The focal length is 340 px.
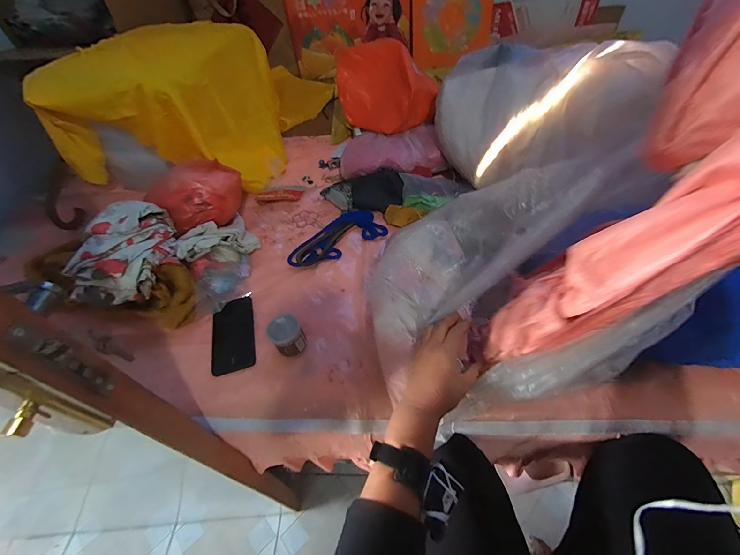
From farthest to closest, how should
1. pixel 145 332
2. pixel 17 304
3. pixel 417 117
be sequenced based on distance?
pixel 417 117, pixel 145 332, pixel 17 304

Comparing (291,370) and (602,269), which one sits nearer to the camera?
(602,269)

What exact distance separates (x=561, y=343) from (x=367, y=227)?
48.4cm

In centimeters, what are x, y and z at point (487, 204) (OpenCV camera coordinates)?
(17.5, -11.0, 50.5)

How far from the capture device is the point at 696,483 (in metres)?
0.447

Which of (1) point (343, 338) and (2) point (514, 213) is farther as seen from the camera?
(1) point (343, 338)

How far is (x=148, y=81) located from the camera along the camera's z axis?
27.61 inches

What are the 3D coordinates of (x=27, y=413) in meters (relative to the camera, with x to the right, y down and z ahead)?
(-0.306, 0.121, 0.302)

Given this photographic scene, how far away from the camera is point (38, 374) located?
0.288 m

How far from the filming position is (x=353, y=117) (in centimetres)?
98.3

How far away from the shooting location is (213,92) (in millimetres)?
811

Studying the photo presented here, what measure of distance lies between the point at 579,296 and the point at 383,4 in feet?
4.365

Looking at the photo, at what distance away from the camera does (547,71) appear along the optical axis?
68.9 centimetres

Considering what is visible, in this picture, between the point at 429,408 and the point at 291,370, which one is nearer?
the point at 429,408

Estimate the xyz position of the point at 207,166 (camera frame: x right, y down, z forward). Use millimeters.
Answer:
(-322, -222, 672)

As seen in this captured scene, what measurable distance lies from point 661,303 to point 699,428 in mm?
308

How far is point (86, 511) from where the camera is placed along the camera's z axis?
930mm

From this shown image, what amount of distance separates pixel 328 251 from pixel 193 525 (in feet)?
2.745

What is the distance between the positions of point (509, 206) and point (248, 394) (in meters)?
0.500

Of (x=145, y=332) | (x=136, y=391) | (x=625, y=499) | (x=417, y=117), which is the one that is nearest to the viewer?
(x=136, y=391)

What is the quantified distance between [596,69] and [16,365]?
36.24 inches

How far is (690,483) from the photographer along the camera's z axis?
446 mm

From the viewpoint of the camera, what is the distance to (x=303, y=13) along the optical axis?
4.053ft
